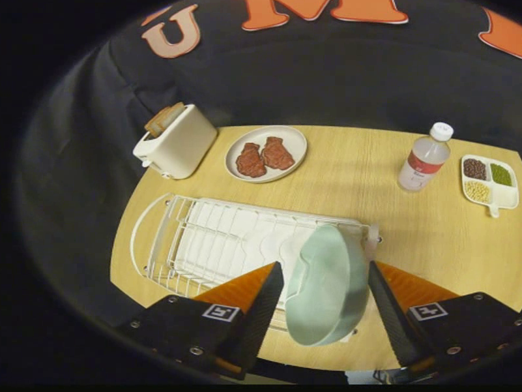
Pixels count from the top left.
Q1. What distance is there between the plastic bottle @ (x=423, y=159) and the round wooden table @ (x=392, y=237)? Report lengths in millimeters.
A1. 148 millimeters

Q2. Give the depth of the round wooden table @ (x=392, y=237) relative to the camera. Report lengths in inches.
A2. 9.6 inches

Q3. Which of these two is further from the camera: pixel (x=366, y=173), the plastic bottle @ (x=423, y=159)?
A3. Pixel (x=366, y=173)

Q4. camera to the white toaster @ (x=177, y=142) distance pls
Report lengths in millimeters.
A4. 450 millimeters

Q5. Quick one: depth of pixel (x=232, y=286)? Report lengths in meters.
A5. 0.120 meters

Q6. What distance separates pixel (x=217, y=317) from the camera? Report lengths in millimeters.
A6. 78 millimeters

